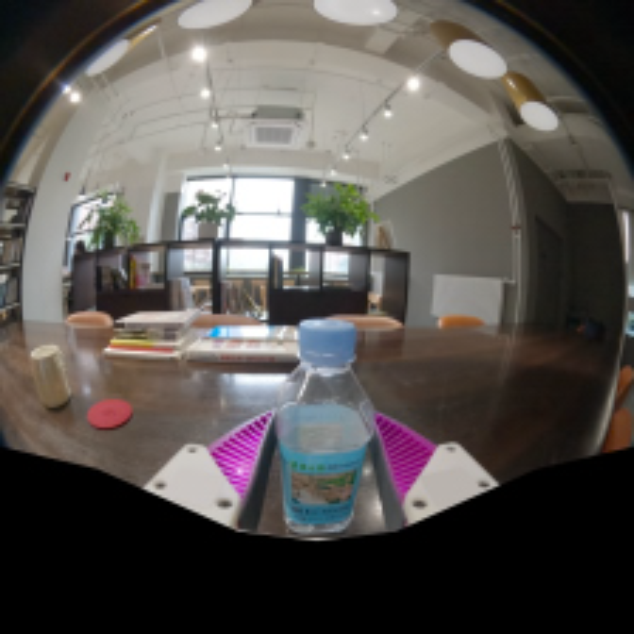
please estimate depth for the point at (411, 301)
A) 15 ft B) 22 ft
A)
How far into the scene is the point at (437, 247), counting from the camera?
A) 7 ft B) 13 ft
B)
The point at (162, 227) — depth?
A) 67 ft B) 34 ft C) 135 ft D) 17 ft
D)
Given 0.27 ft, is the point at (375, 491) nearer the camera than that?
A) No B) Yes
A)
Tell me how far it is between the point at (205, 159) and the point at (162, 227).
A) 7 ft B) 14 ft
A)
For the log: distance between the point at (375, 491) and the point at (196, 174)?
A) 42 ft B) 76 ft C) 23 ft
C)
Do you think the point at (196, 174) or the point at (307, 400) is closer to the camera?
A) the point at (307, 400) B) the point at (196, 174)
A)
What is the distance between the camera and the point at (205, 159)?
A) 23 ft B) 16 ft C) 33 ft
B)
